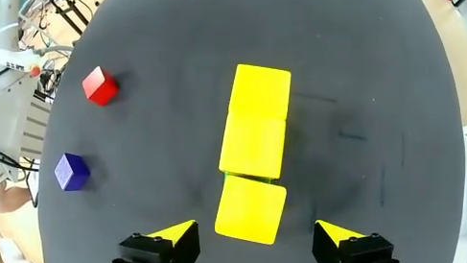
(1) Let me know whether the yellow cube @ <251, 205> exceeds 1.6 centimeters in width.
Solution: Yep
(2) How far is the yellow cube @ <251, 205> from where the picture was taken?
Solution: 9.5 centimeters
